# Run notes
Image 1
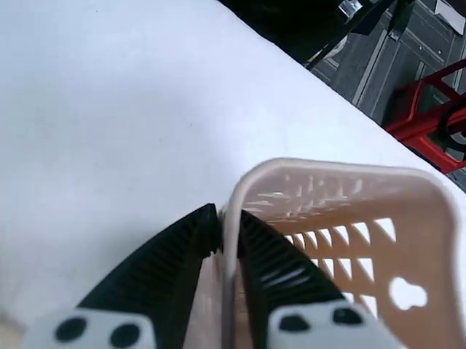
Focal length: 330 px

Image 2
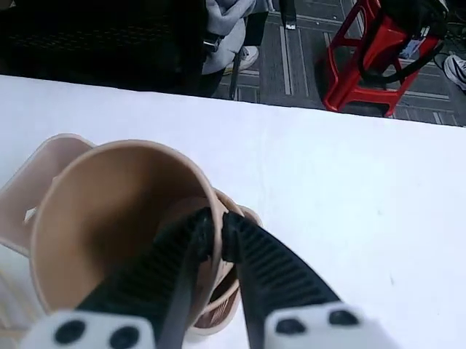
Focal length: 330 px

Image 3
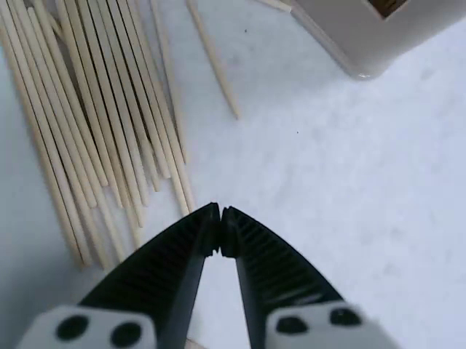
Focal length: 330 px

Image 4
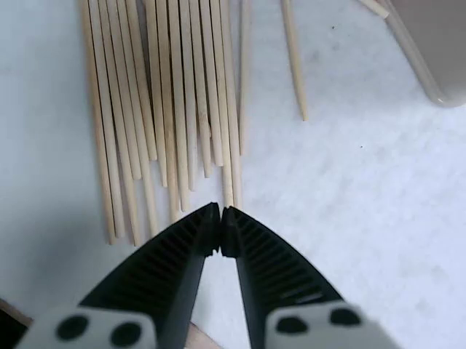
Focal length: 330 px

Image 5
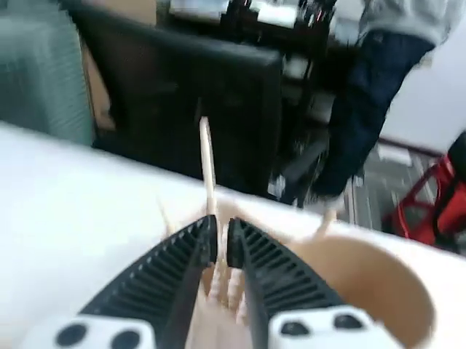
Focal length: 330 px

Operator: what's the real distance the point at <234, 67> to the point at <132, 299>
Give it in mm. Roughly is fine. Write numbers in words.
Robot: four hundred ninety-six millimetres
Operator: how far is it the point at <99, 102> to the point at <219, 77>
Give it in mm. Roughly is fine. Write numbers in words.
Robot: five hundred forty-nine millimetres
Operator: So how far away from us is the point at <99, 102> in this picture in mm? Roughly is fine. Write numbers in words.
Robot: nine hundred seventy-four millimetres
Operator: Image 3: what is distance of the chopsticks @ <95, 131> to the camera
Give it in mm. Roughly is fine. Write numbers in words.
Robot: two hundred ten millimetres
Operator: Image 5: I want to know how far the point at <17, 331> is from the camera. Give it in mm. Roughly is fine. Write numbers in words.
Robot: three hundred seven millimetres
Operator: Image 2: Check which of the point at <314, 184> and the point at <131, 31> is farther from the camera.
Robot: the point at <131, 31>
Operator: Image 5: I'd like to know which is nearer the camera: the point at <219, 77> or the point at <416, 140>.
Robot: the point at <219, 77>
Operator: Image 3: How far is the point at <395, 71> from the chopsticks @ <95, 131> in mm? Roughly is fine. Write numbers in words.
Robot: two hundred seven millimetres
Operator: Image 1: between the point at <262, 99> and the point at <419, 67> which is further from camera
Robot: the point at <419, 67>
